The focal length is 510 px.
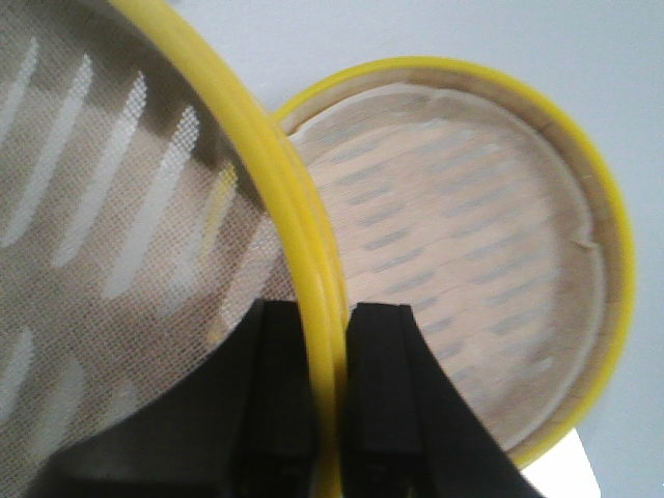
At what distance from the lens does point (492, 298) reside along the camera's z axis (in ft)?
0.922

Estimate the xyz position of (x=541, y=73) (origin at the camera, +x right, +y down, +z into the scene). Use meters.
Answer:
(0.142, -0.104, 0.350)

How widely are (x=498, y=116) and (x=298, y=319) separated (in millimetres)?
226

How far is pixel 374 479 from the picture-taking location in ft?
0.237

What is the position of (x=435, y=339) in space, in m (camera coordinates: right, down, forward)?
(0.055, 0.061, 0.275)

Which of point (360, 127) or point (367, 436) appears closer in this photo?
point (367, 436)

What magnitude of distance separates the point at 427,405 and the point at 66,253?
0.370ft

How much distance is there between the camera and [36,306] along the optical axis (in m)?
0.146

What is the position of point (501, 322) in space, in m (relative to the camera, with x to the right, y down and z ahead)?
(0.092, 0.052, 0.278)

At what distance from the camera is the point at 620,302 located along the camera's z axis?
26.2 centimetres

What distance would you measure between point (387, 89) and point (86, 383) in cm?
21.0

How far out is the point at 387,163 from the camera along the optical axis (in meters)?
0.295

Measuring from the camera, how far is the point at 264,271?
138mm

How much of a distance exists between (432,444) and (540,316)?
0.230 metres

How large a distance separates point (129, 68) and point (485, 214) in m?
0.213

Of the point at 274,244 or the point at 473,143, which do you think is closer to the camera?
the point at 274,244

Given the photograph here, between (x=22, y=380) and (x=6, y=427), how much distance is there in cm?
1.4

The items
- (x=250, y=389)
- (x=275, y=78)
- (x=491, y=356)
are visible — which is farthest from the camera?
(x=275, y=78)

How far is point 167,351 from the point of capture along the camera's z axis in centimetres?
14.3

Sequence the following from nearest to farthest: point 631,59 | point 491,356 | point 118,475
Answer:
point 118,475 < point 491,356 < point 631,59

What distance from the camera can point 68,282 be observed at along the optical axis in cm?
14.5

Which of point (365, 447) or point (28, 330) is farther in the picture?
point (28, 330)

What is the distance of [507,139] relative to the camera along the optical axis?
0.297 meters
